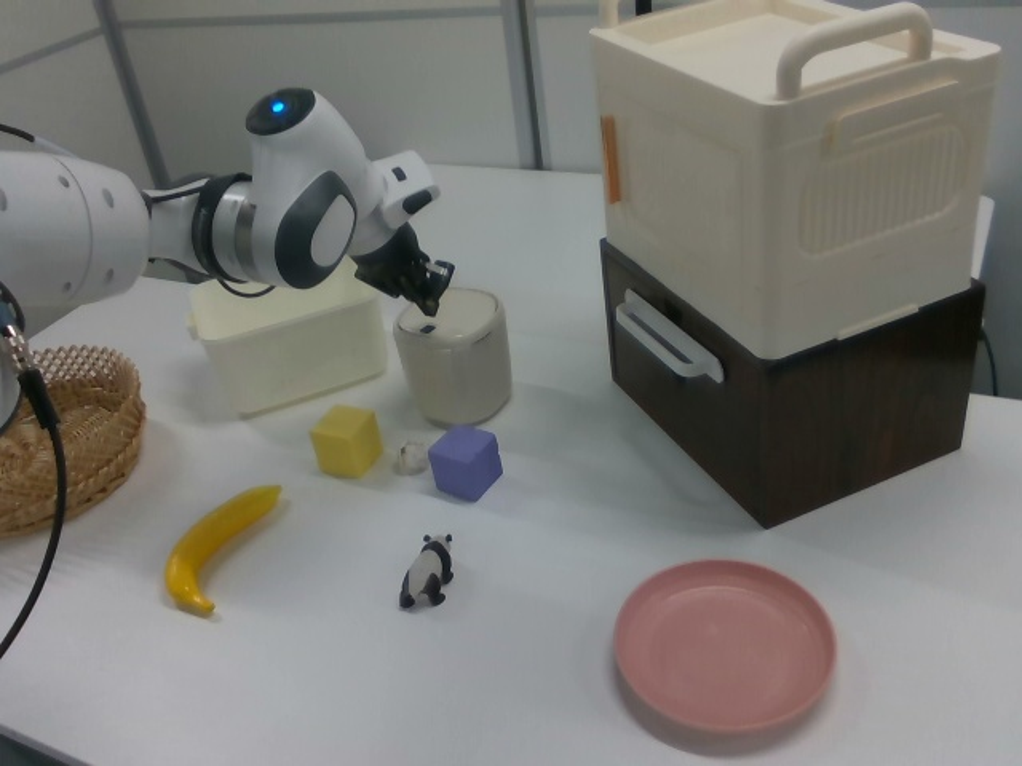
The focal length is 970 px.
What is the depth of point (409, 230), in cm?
105.4
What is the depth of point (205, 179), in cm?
94.1
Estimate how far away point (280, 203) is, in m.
0.875
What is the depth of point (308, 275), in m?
0.902
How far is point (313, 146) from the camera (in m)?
0.886
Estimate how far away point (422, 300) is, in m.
1.146
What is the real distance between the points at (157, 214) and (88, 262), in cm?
20.9
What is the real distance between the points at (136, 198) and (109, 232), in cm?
4.3
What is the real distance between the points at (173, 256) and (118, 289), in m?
0.205
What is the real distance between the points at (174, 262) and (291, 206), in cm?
14.9
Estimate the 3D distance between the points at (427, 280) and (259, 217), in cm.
29.3
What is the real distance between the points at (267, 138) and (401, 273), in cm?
25.6
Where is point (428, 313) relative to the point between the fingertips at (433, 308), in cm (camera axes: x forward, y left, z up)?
-1.2, 0.5, -0.7
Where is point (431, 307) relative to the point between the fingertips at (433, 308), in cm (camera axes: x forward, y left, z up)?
-2.1, 0.0, 0.0
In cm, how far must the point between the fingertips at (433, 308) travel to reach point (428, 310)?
2.1
